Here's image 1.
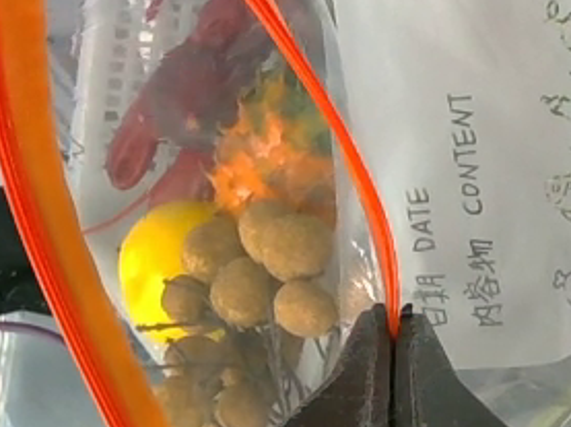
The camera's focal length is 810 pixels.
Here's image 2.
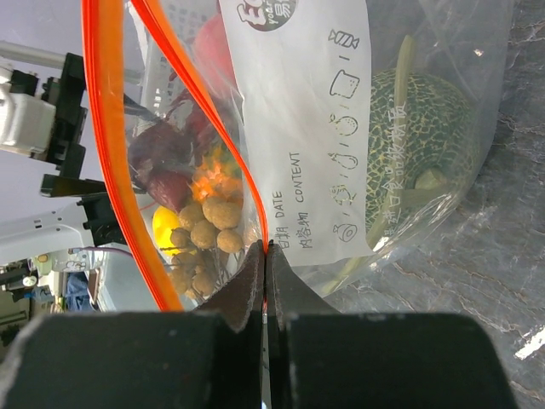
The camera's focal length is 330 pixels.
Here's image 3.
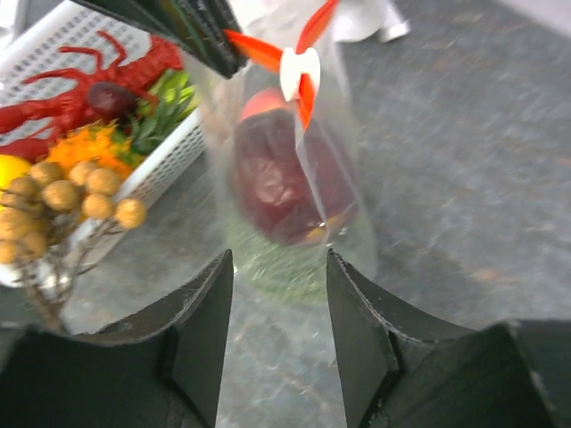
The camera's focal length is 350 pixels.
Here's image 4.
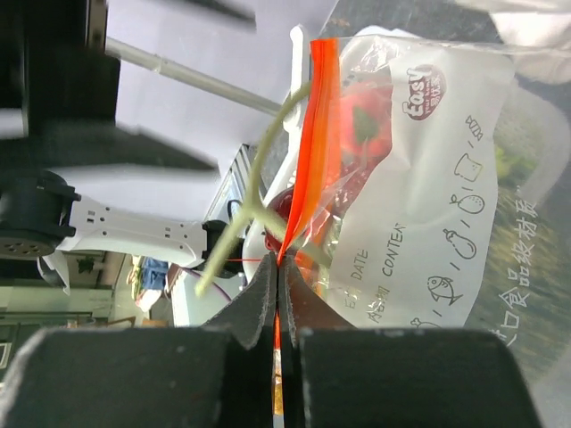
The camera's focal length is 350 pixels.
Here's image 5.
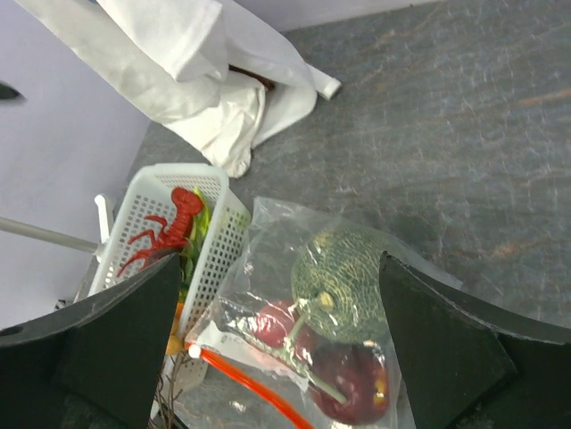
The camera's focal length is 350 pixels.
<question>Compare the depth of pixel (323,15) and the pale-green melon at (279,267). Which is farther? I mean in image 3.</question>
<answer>The pale-green melon at (279,267).</answer>
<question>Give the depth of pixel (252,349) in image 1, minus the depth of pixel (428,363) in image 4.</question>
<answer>0.299 metres.</answer>
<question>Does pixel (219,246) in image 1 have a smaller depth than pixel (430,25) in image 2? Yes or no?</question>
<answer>No.</answer>
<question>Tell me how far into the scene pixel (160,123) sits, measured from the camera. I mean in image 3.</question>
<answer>0.390 metres.</answer>
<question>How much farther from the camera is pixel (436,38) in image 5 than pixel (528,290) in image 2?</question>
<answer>0.230 metres.</answer>
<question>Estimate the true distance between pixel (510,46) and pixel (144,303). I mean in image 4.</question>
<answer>1.612 metres.</answer>
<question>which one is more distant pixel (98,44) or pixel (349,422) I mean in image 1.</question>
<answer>Pixel (98,44).</answer>
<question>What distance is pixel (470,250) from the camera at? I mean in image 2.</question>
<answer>0.269 metres.</answer>
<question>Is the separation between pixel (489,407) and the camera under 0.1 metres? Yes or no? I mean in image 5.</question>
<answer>Yes.</answer>
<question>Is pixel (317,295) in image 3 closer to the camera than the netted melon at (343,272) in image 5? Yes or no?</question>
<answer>No.</answer>
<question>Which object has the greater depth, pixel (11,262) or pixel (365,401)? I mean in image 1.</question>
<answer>Pixel (11,262).</answer>
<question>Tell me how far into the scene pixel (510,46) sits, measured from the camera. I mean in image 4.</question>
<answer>0.312 metres.</answer>
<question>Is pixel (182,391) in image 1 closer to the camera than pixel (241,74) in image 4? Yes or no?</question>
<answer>Yes.</answer>
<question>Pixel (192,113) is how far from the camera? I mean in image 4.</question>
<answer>0.750 metres.</answer>
